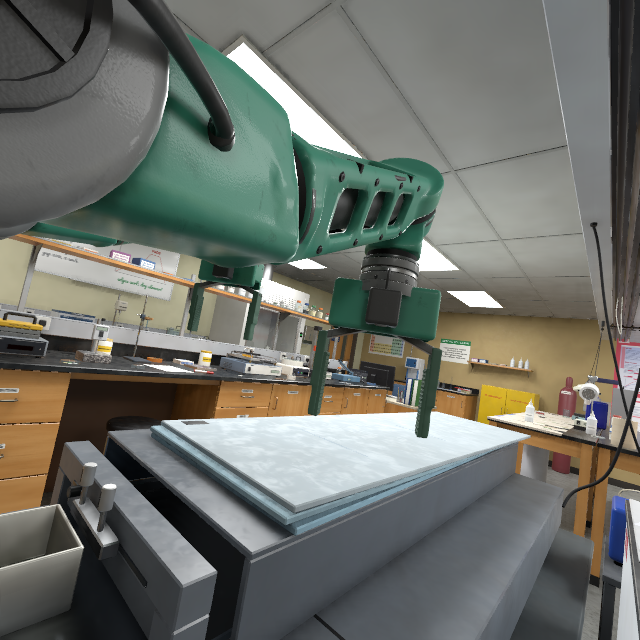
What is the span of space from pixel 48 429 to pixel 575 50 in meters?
2.512

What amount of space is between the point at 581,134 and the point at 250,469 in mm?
1435

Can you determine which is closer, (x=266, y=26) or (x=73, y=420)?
(x=266, y=26)

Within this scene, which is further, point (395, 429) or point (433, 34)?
point (433, 34)

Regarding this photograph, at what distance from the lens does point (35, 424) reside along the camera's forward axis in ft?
5.467

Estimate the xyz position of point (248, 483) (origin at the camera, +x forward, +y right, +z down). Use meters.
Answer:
(0.556, -0.117, 0.268)

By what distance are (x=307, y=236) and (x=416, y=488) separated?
748mm

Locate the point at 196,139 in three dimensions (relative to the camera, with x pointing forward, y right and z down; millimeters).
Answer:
(110, -40, -59)

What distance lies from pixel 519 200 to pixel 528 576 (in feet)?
7.451

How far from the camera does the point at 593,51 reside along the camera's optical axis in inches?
33.87

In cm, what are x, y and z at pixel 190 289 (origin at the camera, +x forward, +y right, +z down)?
(295.5, -112.8, -26.6)

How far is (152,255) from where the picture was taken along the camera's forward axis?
446.1cm

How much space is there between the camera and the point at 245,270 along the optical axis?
62.8 cm

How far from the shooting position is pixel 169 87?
0.100 m

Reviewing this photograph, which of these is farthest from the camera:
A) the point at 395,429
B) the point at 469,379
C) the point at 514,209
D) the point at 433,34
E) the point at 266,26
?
the point at 469,379

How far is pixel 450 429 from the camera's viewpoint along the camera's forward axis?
138.2cm

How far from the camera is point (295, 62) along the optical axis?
5.029 ft

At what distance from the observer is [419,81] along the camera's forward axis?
152.1 centimetres

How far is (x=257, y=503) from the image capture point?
1.659ft

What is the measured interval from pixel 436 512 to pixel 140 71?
1003mm

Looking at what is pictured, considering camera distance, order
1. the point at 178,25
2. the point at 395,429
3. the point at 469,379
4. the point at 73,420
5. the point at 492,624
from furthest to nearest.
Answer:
the point at 469,379 > the point at 73,420 > the point at 395,429 > the point at 492,624 > the point at 178,25

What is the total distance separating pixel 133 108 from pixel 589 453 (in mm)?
3129
